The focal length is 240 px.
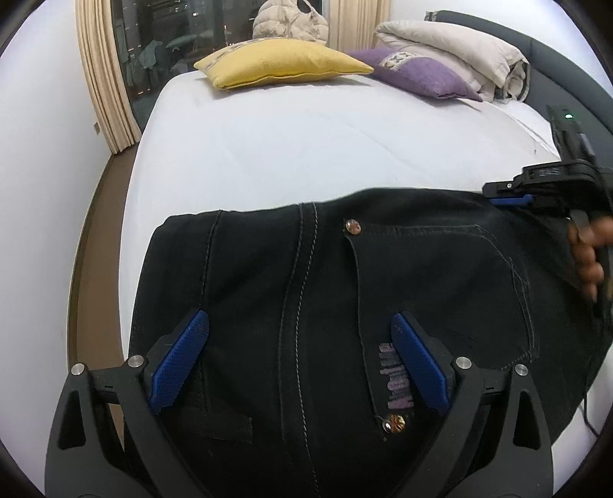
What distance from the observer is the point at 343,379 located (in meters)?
0.10

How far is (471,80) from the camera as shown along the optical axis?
781 millimetres

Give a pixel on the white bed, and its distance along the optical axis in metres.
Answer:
[307, 153], 0.252 metres

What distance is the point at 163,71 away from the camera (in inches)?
73.48

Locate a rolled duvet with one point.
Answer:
(460, 49)

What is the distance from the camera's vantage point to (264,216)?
0.14m

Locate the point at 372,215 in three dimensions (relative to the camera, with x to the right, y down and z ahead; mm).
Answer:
(49, -23, 156)

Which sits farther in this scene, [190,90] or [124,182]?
[124,182]

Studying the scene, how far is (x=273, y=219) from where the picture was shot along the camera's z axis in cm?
14.0

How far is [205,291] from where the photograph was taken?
0.12 m

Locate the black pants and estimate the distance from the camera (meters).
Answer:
(307,306), 0.120 meters

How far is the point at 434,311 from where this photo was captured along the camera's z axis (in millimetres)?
122

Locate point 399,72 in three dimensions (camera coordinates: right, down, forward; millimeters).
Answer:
(292, -525, 512)

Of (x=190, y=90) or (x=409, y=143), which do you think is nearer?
(x=409, y=143)

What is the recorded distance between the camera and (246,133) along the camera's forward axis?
29.1 cm

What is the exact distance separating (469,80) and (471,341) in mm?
1437

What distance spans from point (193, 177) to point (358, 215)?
0.18m

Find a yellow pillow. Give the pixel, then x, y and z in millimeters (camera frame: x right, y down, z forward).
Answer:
(284, 63), at (-39, -425, 419)

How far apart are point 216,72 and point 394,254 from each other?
573mm

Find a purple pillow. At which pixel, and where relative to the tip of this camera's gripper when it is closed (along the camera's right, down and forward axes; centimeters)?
(418, 72), offset (33.7, -54.2, 34.7)

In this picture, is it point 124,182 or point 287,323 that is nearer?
point 287,323

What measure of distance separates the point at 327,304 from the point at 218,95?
52.9 cm
